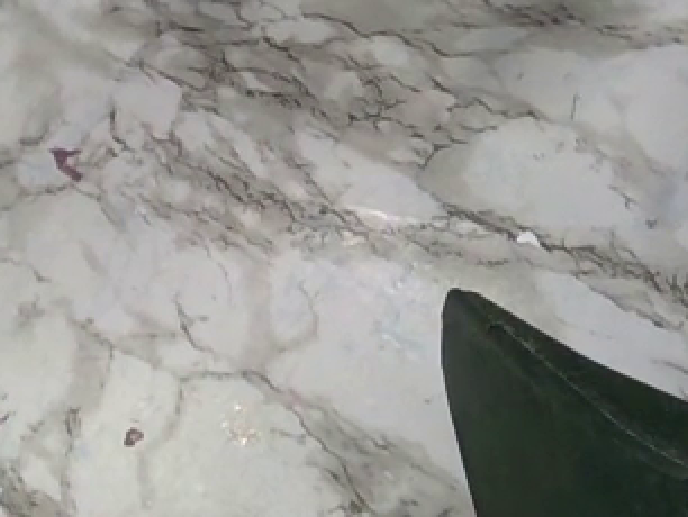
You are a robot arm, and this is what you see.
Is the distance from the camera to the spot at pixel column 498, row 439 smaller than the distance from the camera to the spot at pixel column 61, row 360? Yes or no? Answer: Yes.
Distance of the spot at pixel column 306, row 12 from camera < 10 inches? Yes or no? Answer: No.
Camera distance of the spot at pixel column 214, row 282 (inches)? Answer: 16 inches.
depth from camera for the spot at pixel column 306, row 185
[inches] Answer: It's about 16 inches away.
